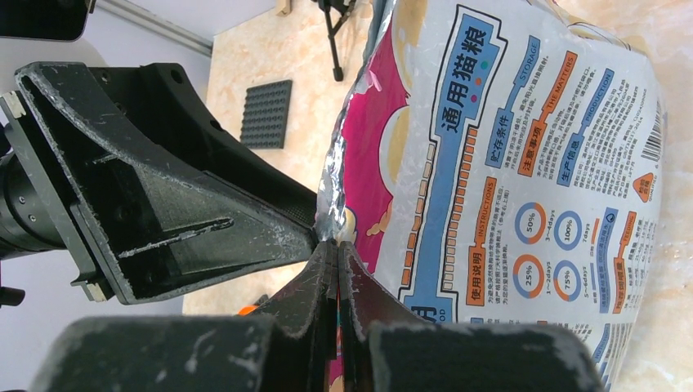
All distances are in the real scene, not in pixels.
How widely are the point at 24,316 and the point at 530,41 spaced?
88.6 centimetres

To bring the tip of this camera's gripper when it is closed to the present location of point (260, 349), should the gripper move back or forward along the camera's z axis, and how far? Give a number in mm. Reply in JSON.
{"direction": "back", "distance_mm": 116}

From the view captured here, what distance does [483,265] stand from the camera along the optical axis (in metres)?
0.195

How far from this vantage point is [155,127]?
6.84 inches

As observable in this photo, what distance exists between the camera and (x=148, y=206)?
14.7 cm

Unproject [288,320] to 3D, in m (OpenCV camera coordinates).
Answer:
(-0.012, 0.025, 0.071)

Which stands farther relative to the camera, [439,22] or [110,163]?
[439,22]

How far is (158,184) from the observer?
14.1cm

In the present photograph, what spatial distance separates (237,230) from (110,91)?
0.087 metres

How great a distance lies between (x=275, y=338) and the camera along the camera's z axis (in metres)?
0.038

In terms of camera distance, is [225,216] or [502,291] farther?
[502,291]

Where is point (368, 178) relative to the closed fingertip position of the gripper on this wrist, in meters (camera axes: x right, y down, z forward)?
(0.013, -0.029, 0.004)

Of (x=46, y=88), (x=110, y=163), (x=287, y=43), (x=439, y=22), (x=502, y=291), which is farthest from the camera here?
(x=287, y=43)

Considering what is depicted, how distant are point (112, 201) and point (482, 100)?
179mm

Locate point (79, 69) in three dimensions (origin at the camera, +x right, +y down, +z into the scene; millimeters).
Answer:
(-102, -49, 133)

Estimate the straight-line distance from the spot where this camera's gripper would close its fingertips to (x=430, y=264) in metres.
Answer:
0.055

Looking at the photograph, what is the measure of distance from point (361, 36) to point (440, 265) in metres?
0.476

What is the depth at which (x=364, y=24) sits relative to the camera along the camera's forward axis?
556 mm

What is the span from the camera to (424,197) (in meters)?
0.173

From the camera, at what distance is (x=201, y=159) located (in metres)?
0.174

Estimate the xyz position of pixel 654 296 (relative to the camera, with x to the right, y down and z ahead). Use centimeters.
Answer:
(27.3, 8.7, 31.0)

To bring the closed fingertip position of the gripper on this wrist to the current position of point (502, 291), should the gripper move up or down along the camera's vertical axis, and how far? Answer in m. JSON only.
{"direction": "down", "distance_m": 0.032}

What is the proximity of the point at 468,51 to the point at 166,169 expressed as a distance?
150mm

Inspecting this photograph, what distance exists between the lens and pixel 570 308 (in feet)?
0.739

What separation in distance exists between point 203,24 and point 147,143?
80.6 centimetres

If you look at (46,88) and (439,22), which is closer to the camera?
(46,88)

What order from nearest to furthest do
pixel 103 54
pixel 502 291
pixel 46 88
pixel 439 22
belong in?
1. pixel 46 88
2. pixel 439 22
3. pixel 502 291
4. pixel 103 54
